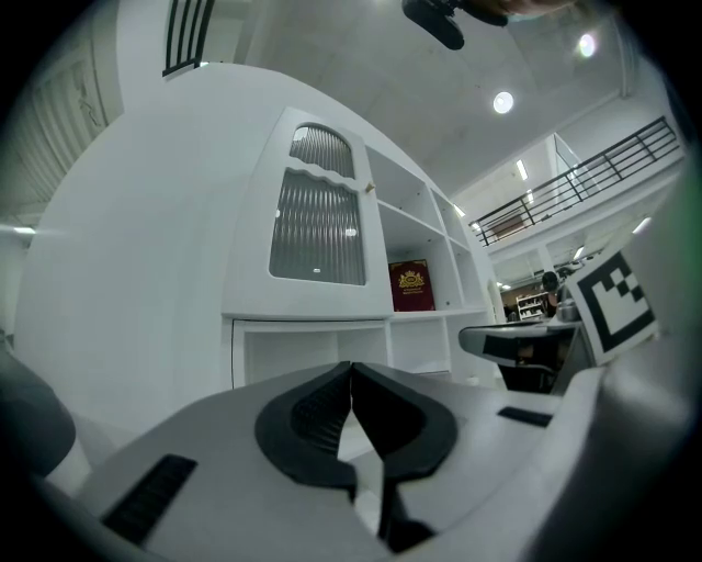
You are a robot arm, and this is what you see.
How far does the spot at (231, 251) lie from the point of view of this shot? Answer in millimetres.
207 millimetres
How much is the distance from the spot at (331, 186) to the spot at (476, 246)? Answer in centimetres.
218.2 centimetres
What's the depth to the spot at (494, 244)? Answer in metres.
3.566 metres
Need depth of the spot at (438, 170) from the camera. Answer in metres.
4.119 metres
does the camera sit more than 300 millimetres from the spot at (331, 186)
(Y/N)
Y
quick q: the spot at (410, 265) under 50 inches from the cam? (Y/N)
Y
